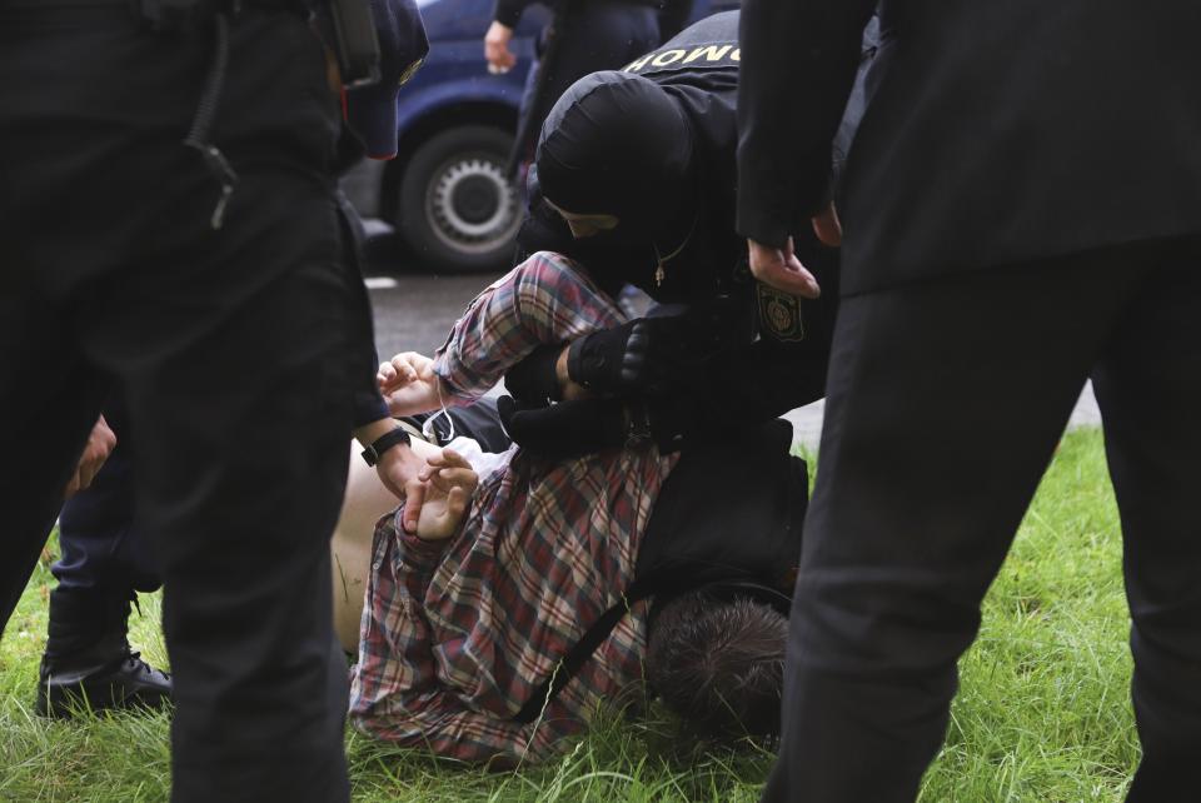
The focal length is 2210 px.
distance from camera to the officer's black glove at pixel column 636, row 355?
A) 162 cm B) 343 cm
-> B
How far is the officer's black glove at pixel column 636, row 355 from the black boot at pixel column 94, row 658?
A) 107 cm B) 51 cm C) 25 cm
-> A
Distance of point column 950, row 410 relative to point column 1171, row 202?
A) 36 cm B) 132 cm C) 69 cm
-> A
